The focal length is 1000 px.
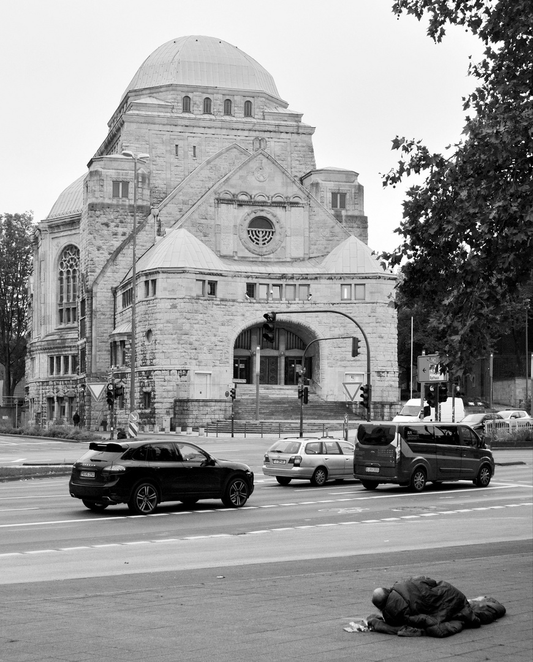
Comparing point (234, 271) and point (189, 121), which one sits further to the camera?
point (189, 121)

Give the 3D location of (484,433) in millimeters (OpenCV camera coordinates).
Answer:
(10866, 5075, 49844)

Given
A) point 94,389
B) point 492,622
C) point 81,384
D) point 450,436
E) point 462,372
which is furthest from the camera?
point 81,384

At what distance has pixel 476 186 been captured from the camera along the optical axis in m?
14.0

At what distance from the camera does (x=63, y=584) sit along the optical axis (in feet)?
36.7

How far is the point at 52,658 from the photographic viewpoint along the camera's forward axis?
23.3 ft

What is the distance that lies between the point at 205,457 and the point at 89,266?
5530 cm

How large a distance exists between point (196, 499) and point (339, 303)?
47.4m

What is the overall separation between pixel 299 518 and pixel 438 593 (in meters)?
11.1

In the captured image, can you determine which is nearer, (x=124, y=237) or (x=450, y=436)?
(x=450, y=436)

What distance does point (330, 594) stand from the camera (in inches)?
400

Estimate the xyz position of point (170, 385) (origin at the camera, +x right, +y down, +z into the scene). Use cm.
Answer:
(-608, 344, 6356)

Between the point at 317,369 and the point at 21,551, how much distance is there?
180 feet

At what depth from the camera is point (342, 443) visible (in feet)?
93.0

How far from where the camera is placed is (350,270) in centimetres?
6856

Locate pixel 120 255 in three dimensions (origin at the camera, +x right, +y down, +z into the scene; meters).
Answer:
(-10.67, -5.55, 73.50)

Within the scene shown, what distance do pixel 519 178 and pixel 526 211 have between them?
1.00 metres

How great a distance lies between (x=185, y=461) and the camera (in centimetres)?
2025

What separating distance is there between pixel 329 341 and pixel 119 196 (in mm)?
19574

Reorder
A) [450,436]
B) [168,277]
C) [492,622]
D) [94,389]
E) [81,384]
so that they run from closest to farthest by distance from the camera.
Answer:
[492,622] → [450,436] → [94,389] → [168,277] → [81,384]

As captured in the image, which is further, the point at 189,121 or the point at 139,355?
the point at 189,121

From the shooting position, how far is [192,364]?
6438 cm

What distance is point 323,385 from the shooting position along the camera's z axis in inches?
2660
